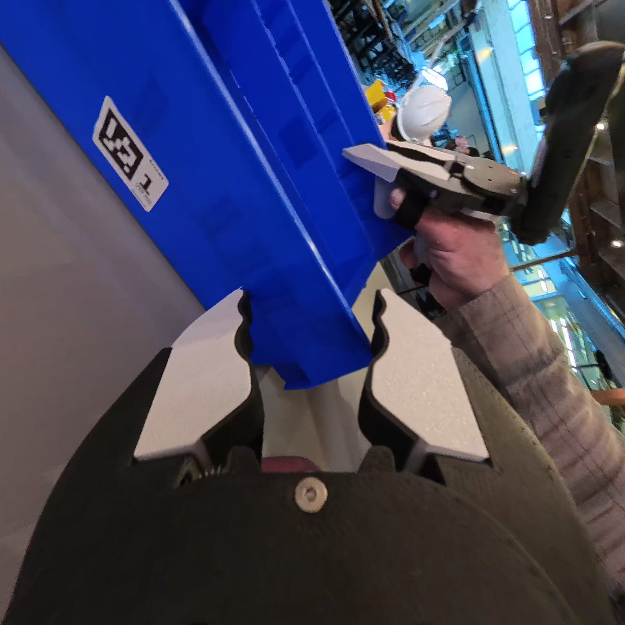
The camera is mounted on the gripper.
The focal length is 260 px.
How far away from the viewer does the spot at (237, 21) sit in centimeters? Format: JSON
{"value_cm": 23.7}

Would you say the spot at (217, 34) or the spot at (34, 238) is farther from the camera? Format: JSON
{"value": "spot at (217, 34)"}

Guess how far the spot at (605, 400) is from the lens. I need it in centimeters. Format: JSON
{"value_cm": 350.5}

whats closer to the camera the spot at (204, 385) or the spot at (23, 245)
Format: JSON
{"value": "spot at (204, 385)"}

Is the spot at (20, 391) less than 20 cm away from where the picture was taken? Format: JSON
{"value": true}

